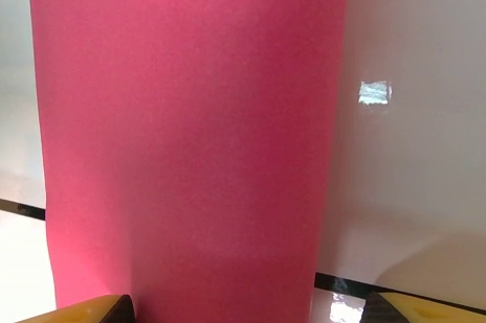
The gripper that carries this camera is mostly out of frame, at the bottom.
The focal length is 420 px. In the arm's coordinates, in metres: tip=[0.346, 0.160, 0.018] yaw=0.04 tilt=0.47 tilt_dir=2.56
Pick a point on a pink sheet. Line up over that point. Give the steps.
Pink sheet: at (188, 24)
Going straight down, the gripper lands at: (251, 314)
Error right in the image ≈ -0.006 m
Error up in the image ≈ 0.062 m
Image right, in the arm's axes = (cos(yaw), sin(yaw)) = (cos(0.04), sin(0.04)) = (0.999, 0.040)
Image up, in the arm's axes = (-sin(yaw), cos(yaw)) = (-0.040, 0.999)
Move = error right * image right + error up * image up = -0.006 * (0.999, 0.040) + 0.062 * (-0.040, 0.999) = (-0.008, 0.062) m
Target = tip + move = (0.346, 0.160) + (-0.008, 0.062) = (0.338, 0.222) m
Length of the move = sqrt((-0.008)^2 + 0.062^2) = 0.063 m
Lined up already (within 0.02 m)? 0.063 >= 0.02, so no
